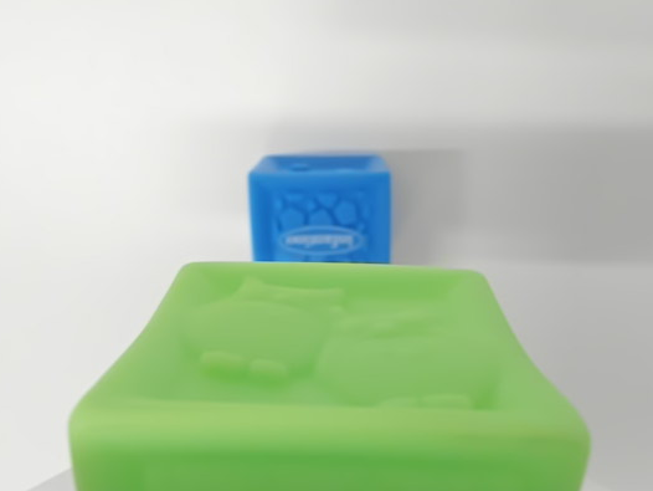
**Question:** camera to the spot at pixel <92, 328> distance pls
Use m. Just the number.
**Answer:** 0.311

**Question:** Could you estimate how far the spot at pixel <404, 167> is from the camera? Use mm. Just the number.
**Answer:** 286

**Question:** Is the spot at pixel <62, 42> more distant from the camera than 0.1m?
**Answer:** yes

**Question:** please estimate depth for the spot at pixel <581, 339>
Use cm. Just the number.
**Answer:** 30.5

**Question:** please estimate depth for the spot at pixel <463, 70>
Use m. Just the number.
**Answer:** 0.275

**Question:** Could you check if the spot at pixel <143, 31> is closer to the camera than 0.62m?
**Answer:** yes

